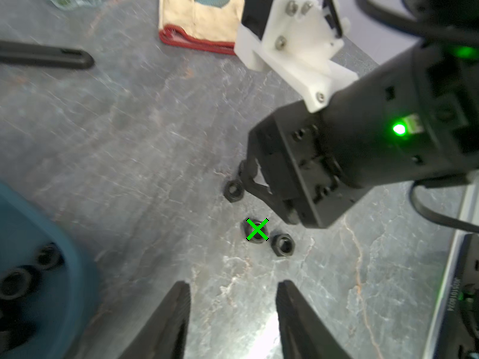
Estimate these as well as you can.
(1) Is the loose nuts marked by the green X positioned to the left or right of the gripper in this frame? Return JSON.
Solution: {"result": "right"}
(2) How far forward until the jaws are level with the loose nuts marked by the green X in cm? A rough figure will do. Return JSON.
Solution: {"result_cm": 10}
